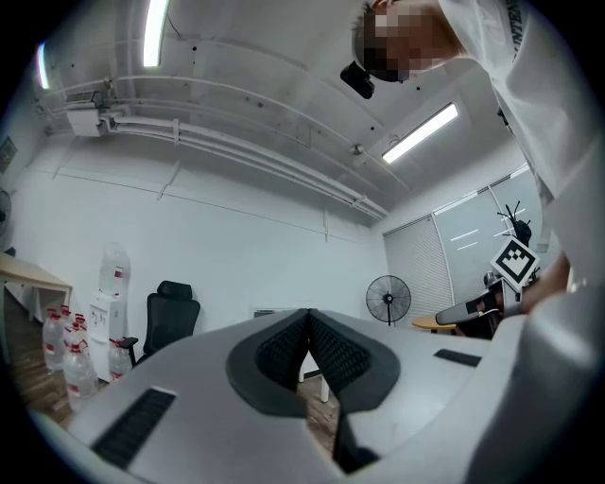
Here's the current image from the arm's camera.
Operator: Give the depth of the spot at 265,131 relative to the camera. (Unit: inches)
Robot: 86.5 inches
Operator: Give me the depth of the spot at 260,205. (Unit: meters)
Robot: 1.984 meters
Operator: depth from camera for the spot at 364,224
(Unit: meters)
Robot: 3.214 meters
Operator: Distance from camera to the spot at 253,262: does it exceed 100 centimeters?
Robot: yes
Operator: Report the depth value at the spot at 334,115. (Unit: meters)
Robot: 1.952 meters
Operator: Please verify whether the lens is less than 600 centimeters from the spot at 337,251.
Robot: yes
